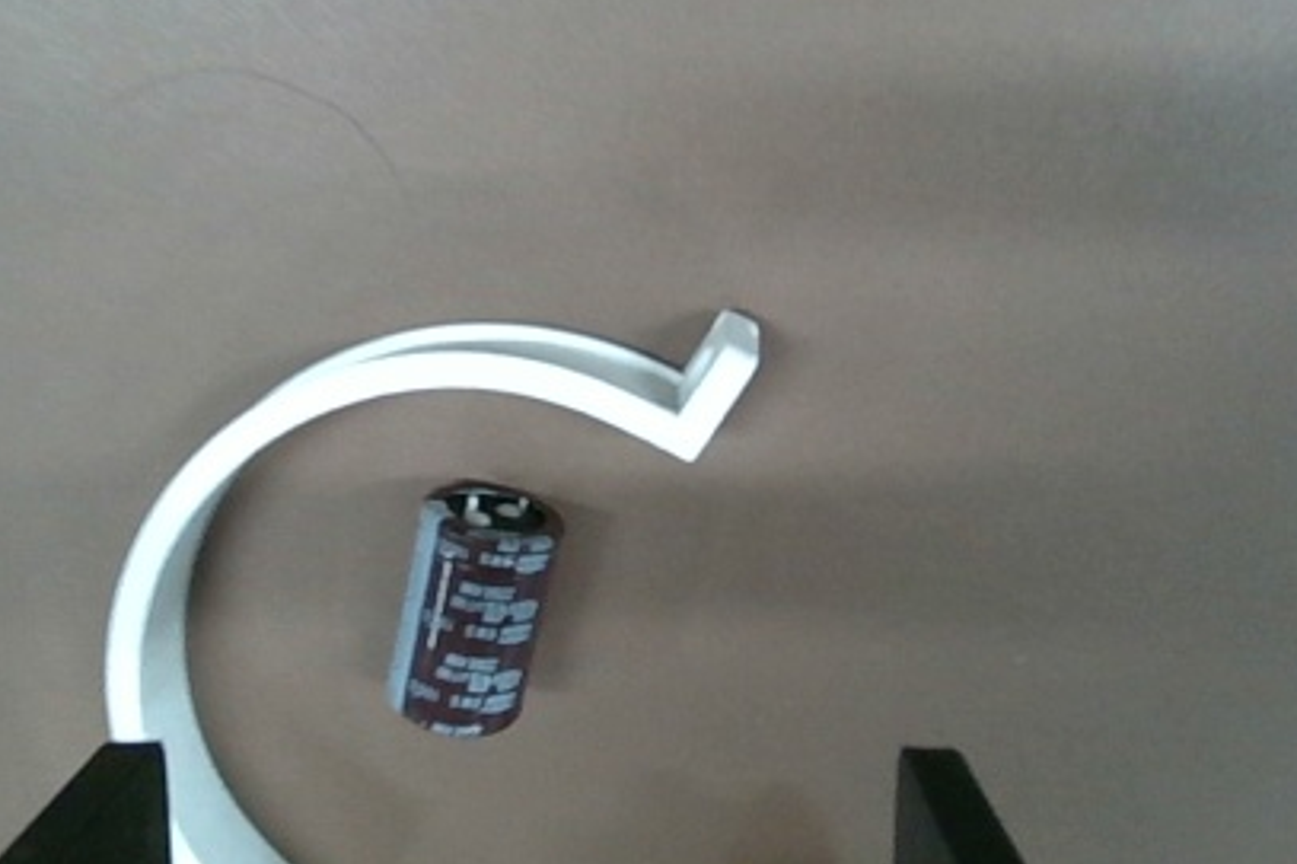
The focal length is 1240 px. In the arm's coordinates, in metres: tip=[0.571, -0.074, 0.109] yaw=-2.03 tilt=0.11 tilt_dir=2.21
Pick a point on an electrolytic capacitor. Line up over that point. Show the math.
Electrolytic capacitor: pixel (479, 610)
Where the gripper would land: (588, 532)
Error right in the picture ≈ -0.020 m
Error up in the picture ≈ -0.007 m
Picture right, in the arm's axes = (cos(yaw), sin(yaw)) = (cos(-2.03), sin(-2.03)) = (-0.443, -0.896)
Picture up, in the arm's axes = (-sin(yaw), cos(yaw)) = (0.896, -0.443)
Move = error right * picture right + error up * picture up = -0.020 * (-0.443, -0.896) + (-0.007) * (0.896, -0.443) = (0.003, 0.021) m
Target = tip + move = (0.571, -0.074) + (0.003, 0.021) = (0.574, -0.053) m
Distance to move = sqrt(0.003^2 + 0.021^2) = 0.021 m
Lined up to begin with (within 0.02 m)? 0.021 >= 0.02, so no
